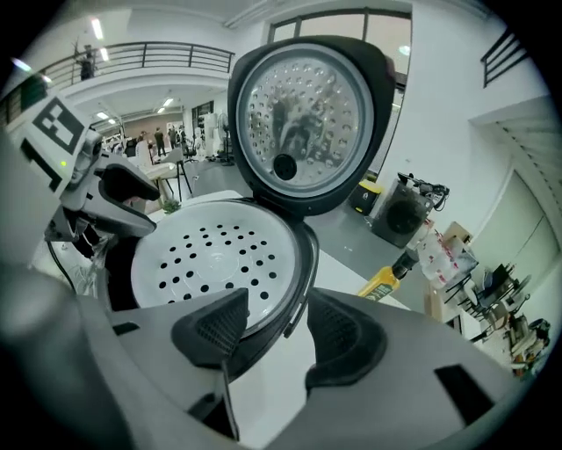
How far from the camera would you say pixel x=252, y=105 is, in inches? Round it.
The depth is 7 in.

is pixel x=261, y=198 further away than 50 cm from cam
No

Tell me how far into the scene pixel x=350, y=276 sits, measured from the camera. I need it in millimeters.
Roughly 370 mm.

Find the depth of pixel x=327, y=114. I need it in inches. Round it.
5 in or so.

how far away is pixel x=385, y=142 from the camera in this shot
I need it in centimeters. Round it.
Maybe 186 cm.

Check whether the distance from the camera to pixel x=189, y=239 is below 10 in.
Yes

